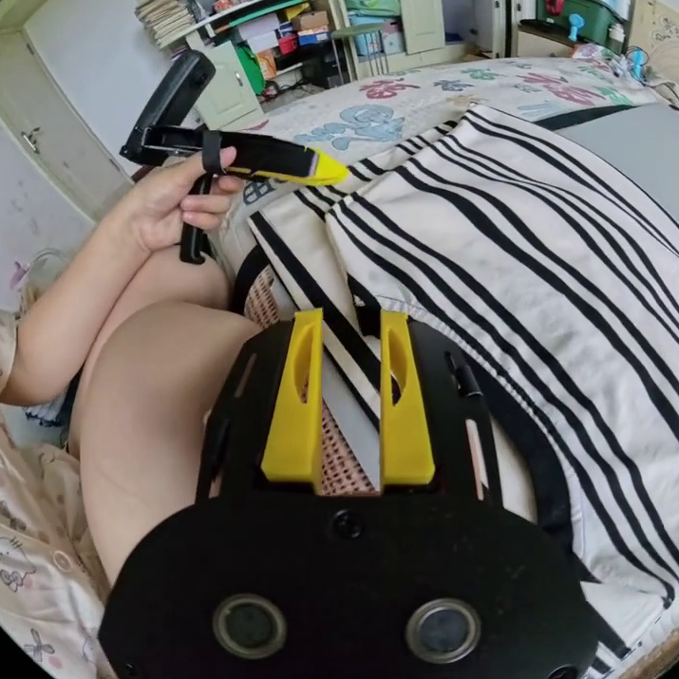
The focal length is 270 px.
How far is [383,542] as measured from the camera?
0.145 feet

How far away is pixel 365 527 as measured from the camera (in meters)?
0.05

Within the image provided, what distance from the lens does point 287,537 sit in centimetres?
4.6

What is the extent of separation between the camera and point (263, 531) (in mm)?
46

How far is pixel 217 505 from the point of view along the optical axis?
50 millimetres

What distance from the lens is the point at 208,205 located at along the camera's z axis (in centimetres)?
19.5

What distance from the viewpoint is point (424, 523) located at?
0.151 feet

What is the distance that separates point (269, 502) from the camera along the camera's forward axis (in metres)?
0.05
